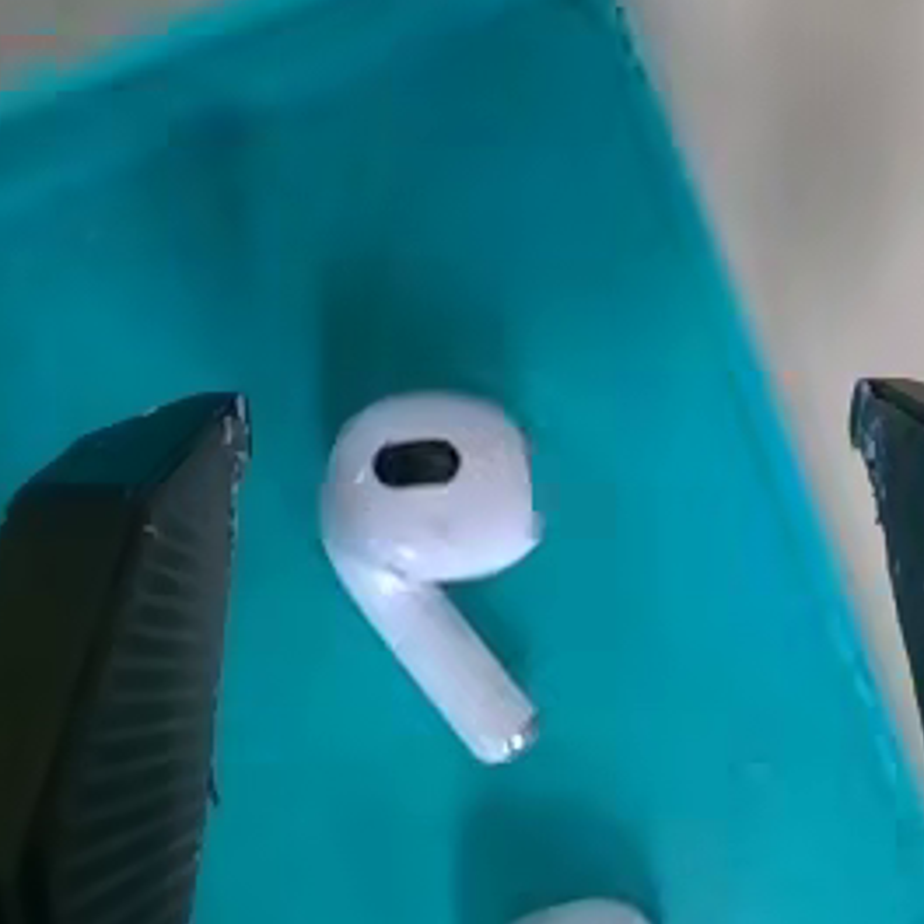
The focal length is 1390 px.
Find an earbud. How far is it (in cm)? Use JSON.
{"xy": [428, 491], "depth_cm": 11.2}
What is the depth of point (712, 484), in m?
0.125
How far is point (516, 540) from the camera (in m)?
0.114
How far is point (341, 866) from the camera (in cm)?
12.9
